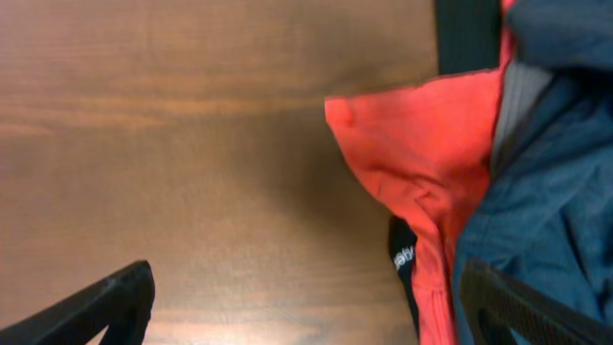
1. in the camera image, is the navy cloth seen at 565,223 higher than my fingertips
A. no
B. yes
B.
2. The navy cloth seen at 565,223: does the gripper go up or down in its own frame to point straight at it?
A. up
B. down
B.
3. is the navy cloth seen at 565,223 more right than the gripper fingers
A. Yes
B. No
A.
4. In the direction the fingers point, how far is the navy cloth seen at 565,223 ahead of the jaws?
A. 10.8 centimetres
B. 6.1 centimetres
A.
